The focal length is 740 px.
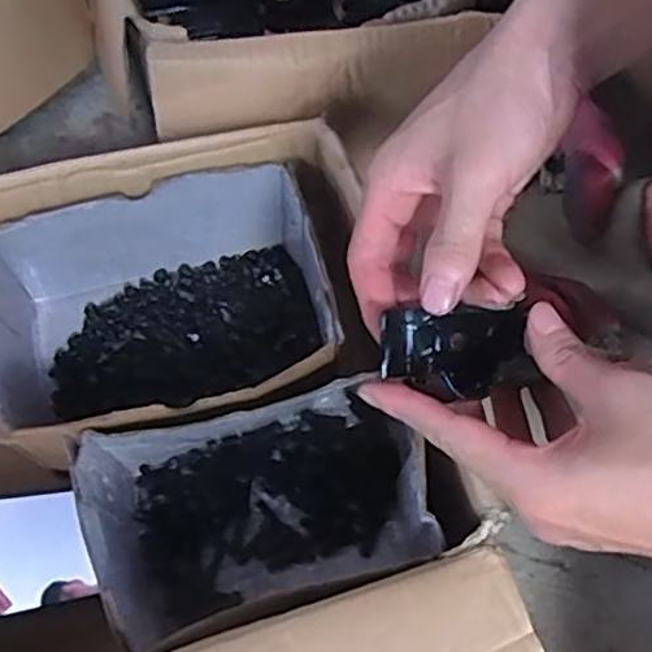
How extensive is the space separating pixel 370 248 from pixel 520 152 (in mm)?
81

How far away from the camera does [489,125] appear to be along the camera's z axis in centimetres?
30.5

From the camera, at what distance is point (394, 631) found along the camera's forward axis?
1.103ft

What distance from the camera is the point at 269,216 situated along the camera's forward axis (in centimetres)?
53.7

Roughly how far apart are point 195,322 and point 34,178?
0.146 m

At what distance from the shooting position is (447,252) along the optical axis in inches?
12.58

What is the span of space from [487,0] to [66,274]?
1.281 feet

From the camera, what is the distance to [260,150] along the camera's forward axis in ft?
1.608

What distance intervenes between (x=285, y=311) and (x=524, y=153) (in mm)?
258

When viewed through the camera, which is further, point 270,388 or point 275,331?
point 275,331

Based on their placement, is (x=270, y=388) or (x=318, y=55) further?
(x=318, y=55)

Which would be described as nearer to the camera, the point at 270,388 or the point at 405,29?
the point at 270,388

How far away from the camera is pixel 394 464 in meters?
0.493

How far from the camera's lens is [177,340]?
20.94 inches

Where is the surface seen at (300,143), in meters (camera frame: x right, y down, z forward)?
(-0.016, -0.123, 0.494)

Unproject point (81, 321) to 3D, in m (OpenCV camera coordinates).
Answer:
(-0.178, -0.004, 0.546)

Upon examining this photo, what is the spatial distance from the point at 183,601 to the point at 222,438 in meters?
0.103

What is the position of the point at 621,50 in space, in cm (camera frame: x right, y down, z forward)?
(13.6, -12.7, 33.2)

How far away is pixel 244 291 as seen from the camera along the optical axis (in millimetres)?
551

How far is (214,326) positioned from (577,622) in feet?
1.037

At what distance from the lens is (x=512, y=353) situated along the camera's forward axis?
0.360 metres
